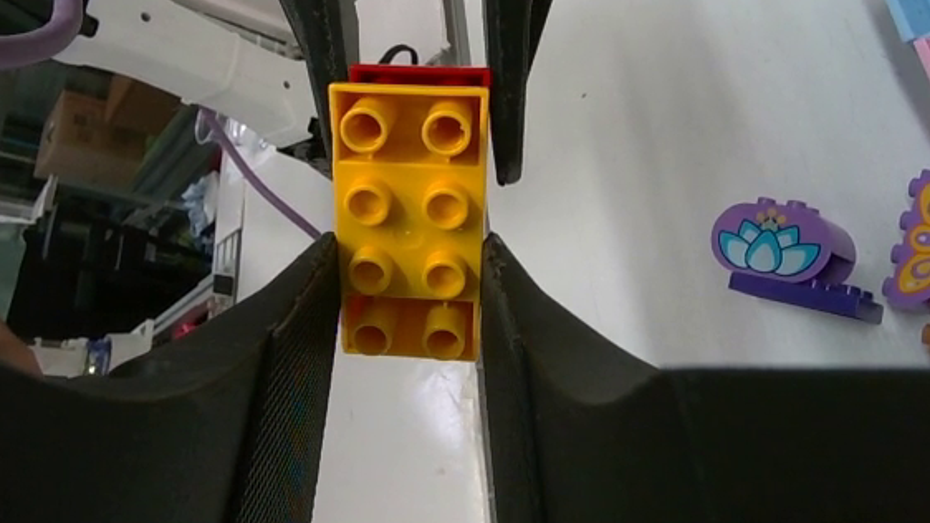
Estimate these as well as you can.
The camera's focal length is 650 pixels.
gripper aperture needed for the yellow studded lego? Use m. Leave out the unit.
0.030
